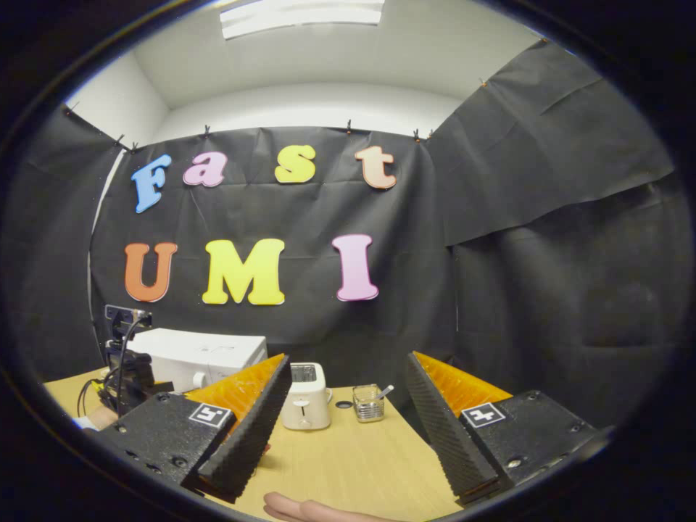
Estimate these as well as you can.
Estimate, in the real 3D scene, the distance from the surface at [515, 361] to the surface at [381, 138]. 134.6 centimetres.
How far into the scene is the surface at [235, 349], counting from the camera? 54.4 centimetres.
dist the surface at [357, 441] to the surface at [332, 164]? 125.7 centimetres.
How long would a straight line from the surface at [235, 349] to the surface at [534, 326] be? 86.8 centimetres.
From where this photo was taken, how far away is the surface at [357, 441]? 41.5 centimetres.
